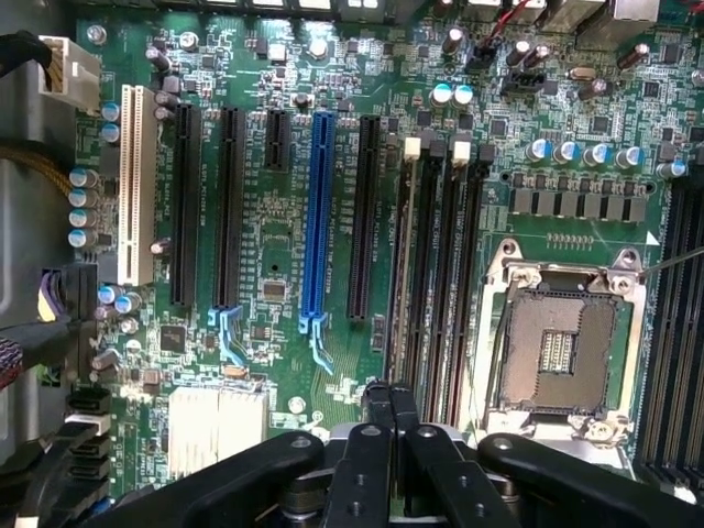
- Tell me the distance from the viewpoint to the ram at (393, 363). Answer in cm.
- ~20.3 cm.
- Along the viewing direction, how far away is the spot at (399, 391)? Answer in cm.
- ~14.4 cm.
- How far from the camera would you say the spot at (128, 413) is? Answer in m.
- ~0.209 m.
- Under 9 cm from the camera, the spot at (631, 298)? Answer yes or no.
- No.
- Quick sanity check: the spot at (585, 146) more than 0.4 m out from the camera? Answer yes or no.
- No.
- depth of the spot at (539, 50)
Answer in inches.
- ~7.0 in.
